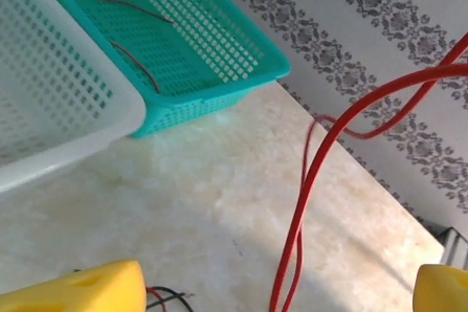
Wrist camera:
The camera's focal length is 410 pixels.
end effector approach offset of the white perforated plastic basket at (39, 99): 324 mm.
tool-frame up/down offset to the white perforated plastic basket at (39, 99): 82 mm down.
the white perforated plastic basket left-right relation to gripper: Left.
